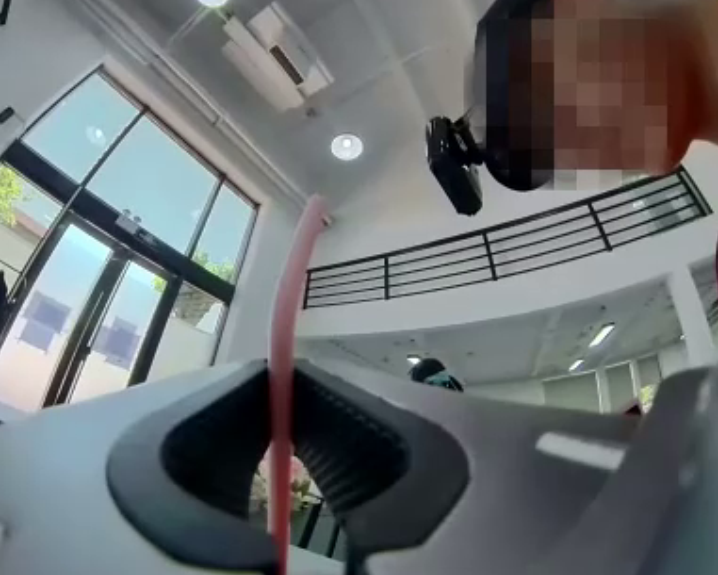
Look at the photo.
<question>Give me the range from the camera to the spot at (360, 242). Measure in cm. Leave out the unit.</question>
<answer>510.4</answer>
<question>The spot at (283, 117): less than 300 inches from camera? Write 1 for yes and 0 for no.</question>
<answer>1</answer>
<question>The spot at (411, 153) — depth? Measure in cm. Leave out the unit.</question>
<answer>528.2</answer>
